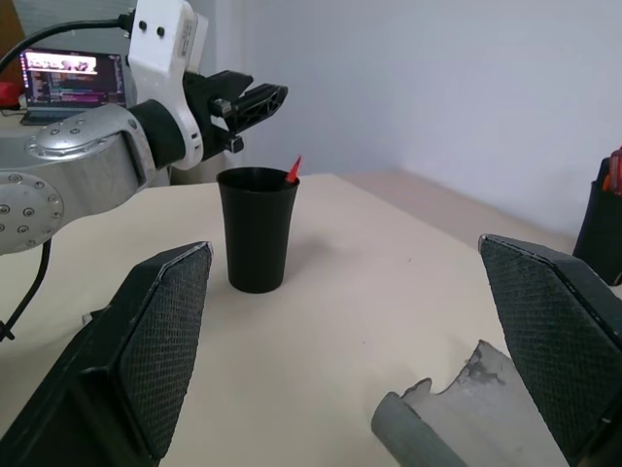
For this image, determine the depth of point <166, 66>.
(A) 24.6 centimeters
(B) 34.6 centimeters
(A) 24.6 centimeters
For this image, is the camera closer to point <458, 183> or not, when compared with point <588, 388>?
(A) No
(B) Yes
(A) No
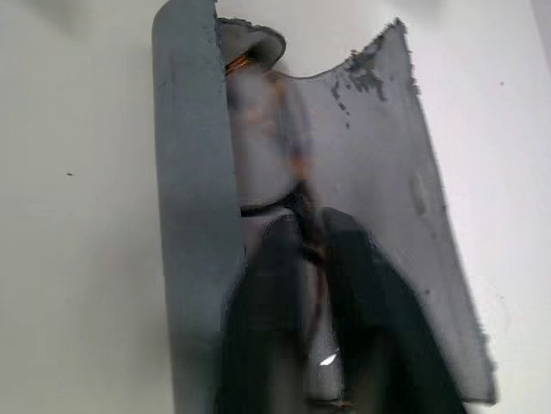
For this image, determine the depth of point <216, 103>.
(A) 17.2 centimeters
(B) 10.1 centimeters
(B) 10.1 centimeters
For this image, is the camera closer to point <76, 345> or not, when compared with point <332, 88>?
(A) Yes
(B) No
(A) Yes
